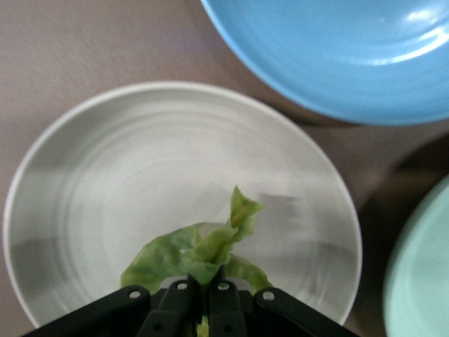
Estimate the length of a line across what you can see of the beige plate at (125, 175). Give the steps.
Physical size ≈ 18.2 cm
Edges: (5, 205), (352, 201)
Apparent size = √((352 - 5)² + (205 - 201)²) = 347 px
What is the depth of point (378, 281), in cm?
17.2
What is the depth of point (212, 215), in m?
0.165
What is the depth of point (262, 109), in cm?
12.7
